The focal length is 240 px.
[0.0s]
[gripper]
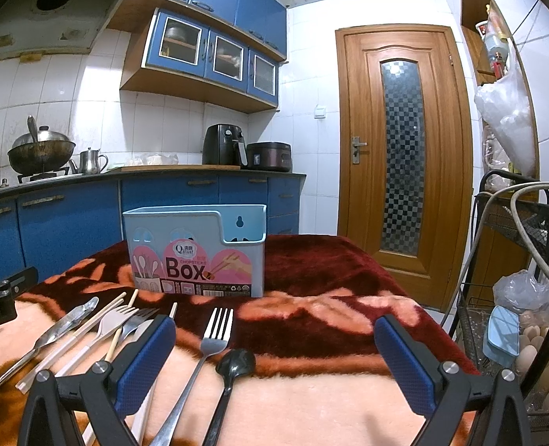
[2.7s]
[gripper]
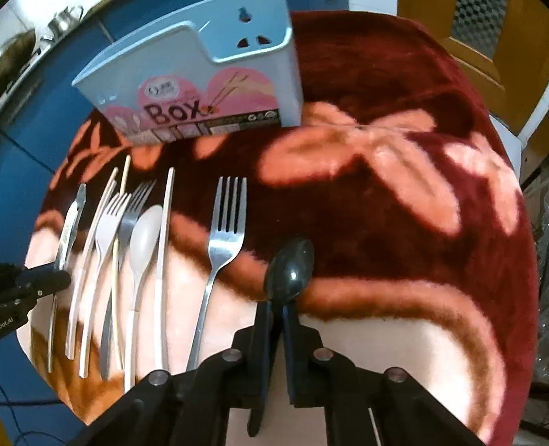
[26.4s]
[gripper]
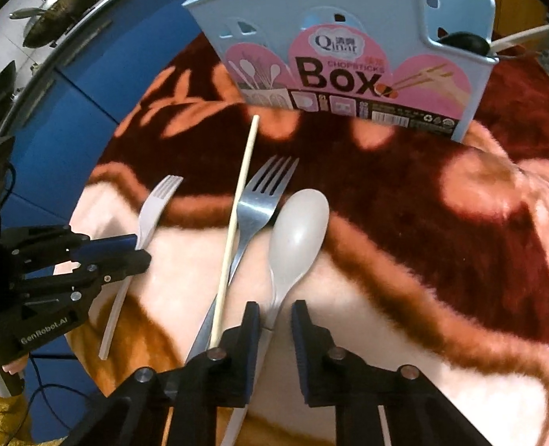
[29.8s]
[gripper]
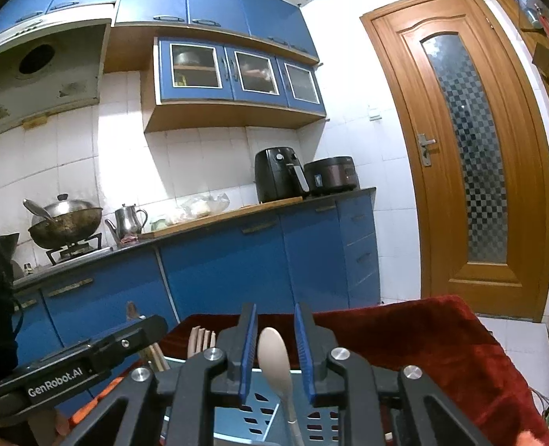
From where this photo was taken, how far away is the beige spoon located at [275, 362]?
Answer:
The camera is 0.137 m from the beige spoon located at [275, 362].
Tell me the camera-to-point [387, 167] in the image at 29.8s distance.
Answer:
It's about 1.304 m away.
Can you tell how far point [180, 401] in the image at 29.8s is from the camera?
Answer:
Close to 0.051 m.
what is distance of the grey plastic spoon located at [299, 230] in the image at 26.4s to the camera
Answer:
It's 0.121 m away.
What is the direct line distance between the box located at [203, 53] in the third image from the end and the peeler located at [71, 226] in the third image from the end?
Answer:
Just about 0.182 m.
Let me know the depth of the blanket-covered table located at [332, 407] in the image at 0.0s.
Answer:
I'd say 0.116 m.
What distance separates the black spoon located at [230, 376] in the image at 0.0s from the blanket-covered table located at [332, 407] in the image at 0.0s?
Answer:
About 0.073 m.
